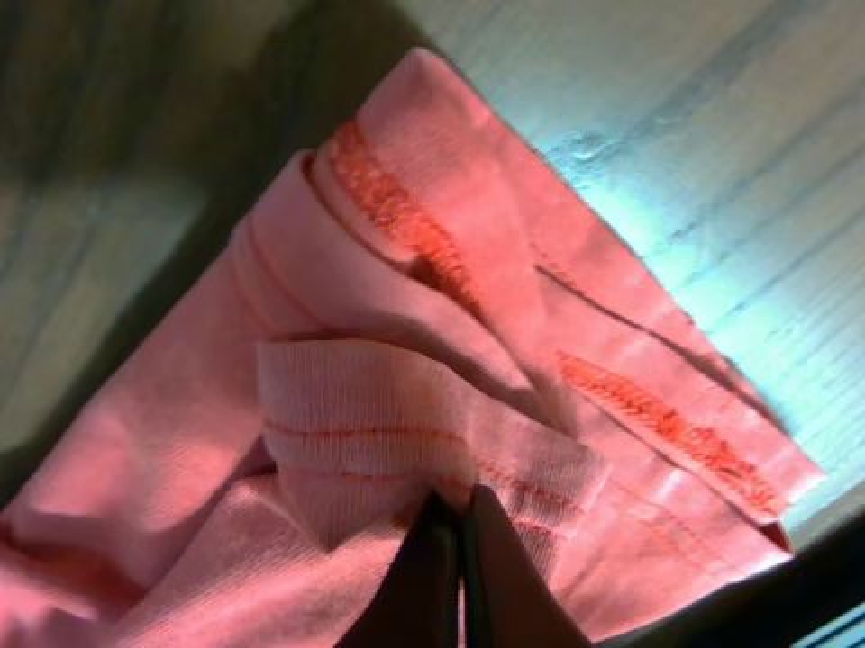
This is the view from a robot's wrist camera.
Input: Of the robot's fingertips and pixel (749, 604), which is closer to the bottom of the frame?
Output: Pixel (749, 604)
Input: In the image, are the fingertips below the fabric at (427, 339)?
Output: Yes
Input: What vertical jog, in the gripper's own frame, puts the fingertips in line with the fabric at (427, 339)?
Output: Up 3 centimeters
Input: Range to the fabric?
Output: 9 centimeters
